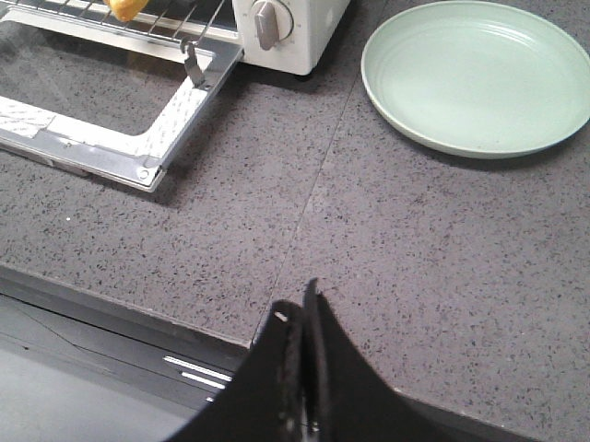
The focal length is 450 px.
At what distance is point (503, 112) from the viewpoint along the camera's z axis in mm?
394

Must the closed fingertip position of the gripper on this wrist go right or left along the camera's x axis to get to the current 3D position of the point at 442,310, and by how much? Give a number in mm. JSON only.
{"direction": "right", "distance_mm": 98}

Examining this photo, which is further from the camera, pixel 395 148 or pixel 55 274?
pixel 395 148

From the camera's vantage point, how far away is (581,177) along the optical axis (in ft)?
1.18

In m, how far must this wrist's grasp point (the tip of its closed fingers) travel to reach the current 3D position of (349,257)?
0.22

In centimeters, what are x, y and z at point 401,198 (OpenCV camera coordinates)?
(8.6, -0.9, 35.7)

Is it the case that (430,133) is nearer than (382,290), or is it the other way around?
(382,290)

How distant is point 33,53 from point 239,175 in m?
0.28

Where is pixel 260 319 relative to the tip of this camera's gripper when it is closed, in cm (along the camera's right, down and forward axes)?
(-2.5, 4.3, 19.2)

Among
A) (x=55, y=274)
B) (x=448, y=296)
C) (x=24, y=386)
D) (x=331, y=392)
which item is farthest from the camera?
(x=24, y=386)

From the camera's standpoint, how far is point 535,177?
362 mm

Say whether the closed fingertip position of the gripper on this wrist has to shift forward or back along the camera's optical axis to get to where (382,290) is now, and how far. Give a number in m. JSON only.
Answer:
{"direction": "forward", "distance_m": 0.199}

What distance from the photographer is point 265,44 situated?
1.194 ft

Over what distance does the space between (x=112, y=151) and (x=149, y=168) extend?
39 mm

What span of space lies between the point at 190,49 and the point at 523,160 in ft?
0.93

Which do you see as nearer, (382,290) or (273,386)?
(273,386)

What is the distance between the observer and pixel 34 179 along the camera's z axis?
1.271ft

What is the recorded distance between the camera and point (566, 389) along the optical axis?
0.902ft

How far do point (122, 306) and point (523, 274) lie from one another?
28.0 cm

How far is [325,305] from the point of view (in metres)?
0.11

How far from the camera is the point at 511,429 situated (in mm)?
264

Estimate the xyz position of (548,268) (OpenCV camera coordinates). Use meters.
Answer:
(0.179, 0.040, 0.319)

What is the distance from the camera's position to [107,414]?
38.94 inches

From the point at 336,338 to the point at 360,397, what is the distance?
0.066ft

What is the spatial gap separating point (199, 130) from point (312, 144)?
0.340 feet

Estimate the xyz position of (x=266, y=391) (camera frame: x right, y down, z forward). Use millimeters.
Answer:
(-4, 29, 74)

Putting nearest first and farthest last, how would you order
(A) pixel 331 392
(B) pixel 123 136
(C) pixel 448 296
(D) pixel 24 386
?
(A) pixel 331 392 < (C) pixel 448 296 < (B) pixel 123 136 < (D) pixel 24 386
